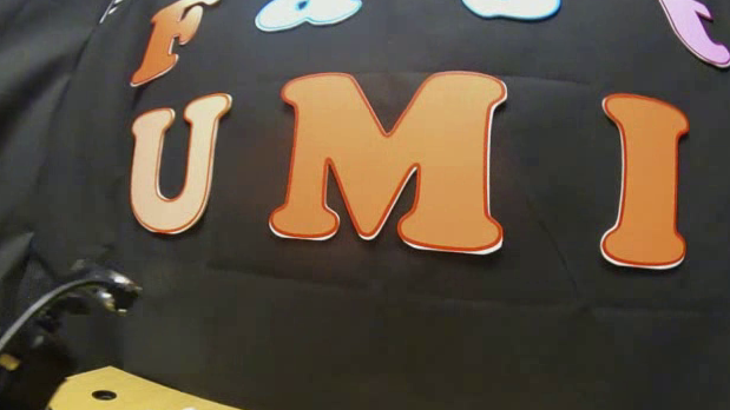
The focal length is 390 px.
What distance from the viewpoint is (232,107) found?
654 millimetres

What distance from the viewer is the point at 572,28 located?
48.7 cm

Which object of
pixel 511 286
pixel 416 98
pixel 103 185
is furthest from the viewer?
pixel 103 185

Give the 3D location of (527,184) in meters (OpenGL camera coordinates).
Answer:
(0.223, 0.038, -0.487)

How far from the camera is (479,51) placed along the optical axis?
52.9cm

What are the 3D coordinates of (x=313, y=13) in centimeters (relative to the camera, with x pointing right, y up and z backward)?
(-9.4, 42.1, -63.4)

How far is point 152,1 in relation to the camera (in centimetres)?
80.8

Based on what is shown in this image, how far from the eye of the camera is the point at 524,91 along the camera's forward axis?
19.74 inches

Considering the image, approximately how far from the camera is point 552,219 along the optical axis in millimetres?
472

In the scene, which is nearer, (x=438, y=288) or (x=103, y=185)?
(x=438, y=288)

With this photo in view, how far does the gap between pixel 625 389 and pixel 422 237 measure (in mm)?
424

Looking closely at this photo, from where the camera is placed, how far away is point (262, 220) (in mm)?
610

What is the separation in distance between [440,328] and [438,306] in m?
0.036

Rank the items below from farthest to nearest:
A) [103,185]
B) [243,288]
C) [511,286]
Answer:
[103,185], [243,288], [511,286]

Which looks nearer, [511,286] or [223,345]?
[511,286]

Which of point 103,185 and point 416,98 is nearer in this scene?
point 416,98

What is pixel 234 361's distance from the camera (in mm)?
605

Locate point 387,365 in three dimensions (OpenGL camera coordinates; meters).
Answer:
(0.036, -0.275, -0.525)

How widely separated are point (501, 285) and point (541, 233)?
9.9 centimetres

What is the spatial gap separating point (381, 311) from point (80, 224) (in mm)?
761

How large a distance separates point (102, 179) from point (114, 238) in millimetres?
168

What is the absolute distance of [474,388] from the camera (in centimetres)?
48.3

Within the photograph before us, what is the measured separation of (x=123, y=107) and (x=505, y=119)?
836mm
